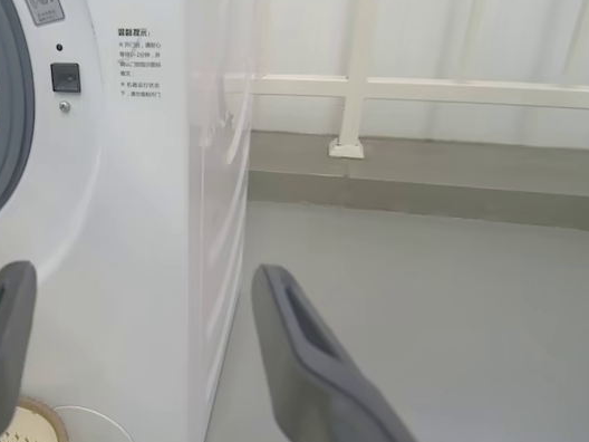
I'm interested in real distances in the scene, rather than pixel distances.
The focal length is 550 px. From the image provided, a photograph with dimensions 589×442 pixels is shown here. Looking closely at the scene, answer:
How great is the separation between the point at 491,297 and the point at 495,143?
1.811ft

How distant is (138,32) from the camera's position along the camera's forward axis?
358 millimetres

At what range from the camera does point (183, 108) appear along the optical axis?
0.383 meters

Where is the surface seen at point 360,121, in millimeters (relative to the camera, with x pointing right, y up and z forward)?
(154, 254, 1502)

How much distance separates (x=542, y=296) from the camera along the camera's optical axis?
110.4cm

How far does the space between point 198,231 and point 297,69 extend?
41.20 inches

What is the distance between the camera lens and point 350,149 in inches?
56.17

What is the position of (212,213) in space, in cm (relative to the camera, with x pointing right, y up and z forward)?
(-8.1, 0.8, 54.7)

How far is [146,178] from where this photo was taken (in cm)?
40.8

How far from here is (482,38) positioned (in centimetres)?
137.0

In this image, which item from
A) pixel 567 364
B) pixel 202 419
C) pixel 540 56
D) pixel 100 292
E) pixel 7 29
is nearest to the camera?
pixel 7 29

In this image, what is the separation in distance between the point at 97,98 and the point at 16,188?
124 millimetres

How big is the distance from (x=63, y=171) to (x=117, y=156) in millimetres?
64

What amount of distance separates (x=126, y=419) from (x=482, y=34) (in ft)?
3.850

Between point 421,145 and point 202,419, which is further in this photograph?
point 421,145

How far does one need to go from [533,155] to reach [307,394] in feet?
4.971

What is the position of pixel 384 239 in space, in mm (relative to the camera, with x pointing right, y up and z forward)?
(174, -38, 1240)

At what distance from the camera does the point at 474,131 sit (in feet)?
4.927

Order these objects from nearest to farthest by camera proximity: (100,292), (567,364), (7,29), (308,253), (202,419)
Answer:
1. (7,29)
2. (100,292)
3. (202,419)
4. (567,364)
5. (308,253)

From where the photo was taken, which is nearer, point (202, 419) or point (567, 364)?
point (202, 419)

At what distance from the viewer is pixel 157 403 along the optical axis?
522 mm

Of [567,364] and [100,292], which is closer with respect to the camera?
[100,292]

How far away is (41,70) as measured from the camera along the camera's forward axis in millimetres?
389
